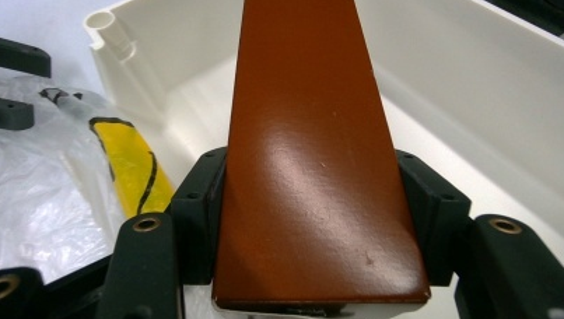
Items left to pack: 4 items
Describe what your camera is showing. A glossy reddish-brown rectangular object is held between dark gripper fingers above a white bin, with clear plastic and a yellow-and-black item to the left.
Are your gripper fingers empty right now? No, they're holding something.
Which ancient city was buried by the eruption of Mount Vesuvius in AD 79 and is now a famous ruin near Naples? The city was Pompeii.
Check which of point (161, 30) and the box located at (312, 144) is farther from the camera. point (161, 30)
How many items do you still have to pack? I still have 4 items to pack.
